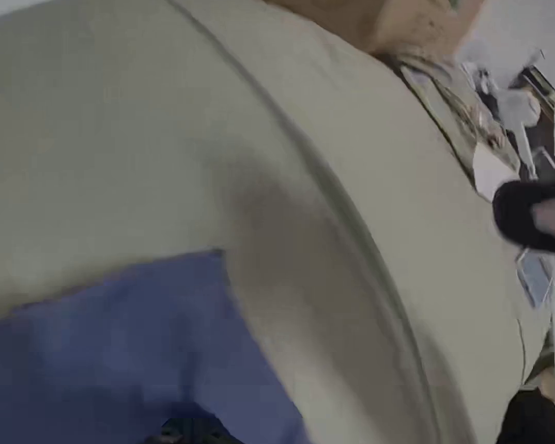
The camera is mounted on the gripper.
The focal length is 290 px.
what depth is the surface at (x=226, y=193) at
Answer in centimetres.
about 21.4 cm

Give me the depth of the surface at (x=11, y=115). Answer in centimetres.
about 20.0 cm

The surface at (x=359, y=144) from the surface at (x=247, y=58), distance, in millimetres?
about 191 mm

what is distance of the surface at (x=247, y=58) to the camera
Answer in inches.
about 14.6 in

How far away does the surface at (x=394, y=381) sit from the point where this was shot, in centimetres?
about 17.9 cm

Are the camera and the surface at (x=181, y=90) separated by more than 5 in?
yes

